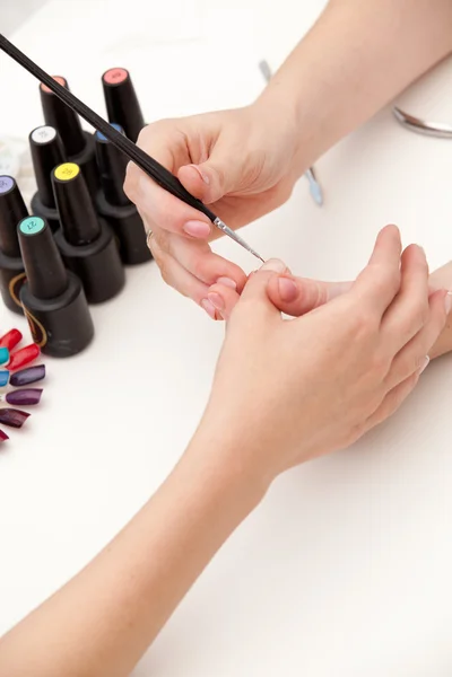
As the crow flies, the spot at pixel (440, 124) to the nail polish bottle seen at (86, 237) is 23 centimeters.
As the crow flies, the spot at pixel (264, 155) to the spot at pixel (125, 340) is 13 centimeters.
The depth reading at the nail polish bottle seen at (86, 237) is 79 centimeters.
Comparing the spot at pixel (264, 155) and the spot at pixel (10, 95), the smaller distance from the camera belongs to the spot at pixel (264, 155).
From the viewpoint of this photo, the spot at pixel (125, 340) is 79 centimeters away.
